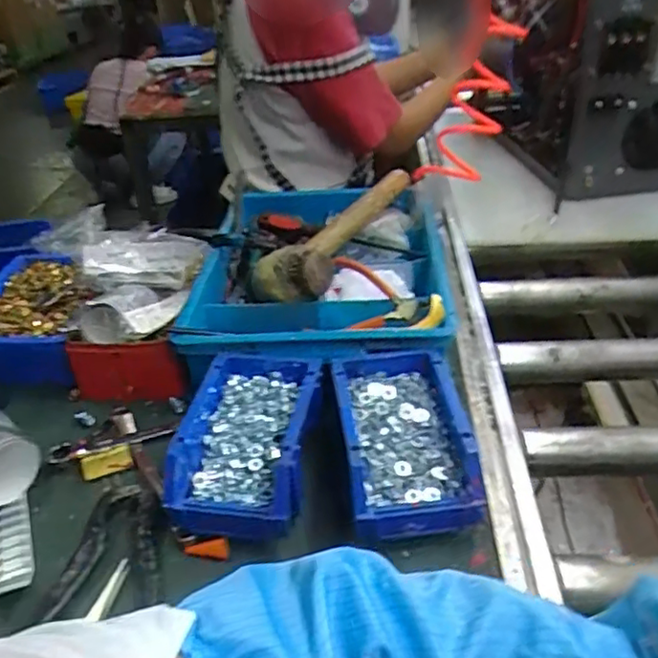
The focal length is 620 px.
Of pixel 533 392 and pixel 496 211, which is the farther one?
pixel 533 392

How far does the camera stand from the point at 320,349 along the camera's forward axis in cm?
59.8

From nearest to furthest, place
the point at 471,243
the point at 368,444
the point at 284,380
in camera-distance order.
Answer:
the point at 368,444 → the point at 284,380 → the point at 471,243

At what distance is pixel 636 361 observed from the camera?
740 millimetres

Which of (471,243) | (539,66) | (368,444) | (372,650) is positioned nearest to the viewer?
(372,650)

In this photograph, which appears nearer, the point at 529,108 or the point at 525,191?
the point at 525,191

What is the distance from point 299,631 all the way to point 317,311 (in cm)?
46.2

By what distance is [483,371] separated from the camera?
70.0 cm

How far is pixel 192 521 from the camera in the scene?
50.2 cm

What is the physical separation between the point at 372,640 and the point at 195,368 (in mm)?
409

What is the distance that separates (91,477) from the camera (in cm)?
57.2

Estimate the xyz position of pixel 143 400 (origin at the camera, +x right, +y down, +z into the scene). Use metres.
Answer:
(-0.198, 0.076, 0.663)

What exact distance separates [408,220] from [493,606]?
0.63 m

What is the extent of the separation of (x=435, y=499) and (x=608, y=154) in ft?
2.59

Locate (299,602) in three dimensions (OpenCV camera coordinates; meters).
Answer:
(-0.013, 0.119, 0.271)

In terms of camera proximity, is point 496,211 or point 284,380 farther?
point 496,211

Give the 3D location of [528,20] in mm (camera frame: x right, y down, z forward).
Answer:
(364, -563, 1135)

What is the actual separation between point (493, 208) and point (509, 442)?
537mm

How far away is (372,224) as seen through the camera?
80.5cm

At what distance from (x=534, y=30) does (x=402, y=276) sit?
664mm

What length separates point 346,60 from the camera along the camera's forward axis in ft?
3.42

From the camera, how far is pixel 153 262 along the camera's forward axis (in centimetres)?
71.9

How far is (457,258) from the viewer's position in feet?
2.98
